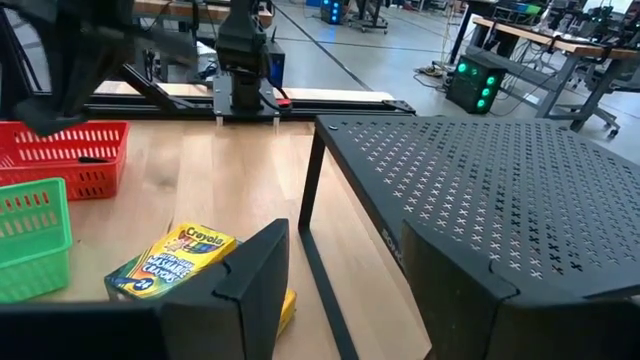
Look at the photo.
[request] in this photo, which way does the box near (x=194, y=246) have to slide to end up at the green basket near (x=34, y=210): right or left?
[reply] Left
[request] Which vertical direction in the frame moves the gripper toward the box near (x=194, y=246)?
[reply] Down
